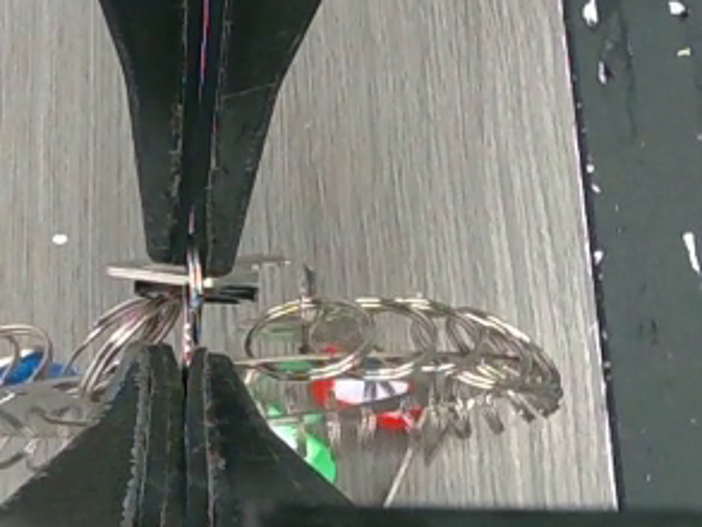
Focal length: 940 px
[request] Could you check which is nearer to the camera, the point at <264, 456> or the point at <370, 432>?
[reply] the point at <264, 456>
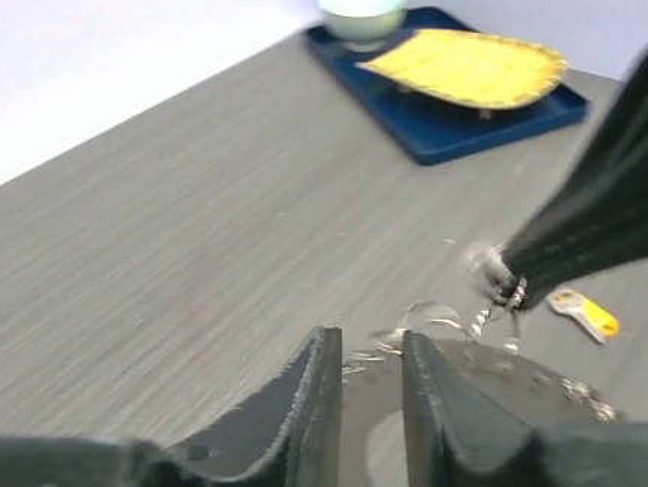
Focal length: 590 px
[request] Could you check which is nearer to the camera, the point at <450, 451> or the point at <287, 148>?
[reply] the point at <450, 451>
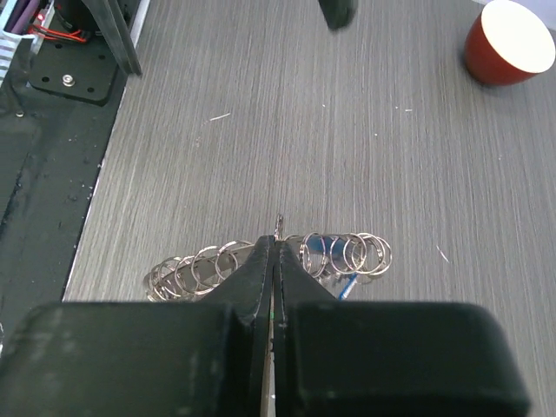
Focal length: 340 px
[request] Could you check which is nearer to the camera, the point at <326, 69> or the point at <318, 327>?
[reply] the point at <318, 327>
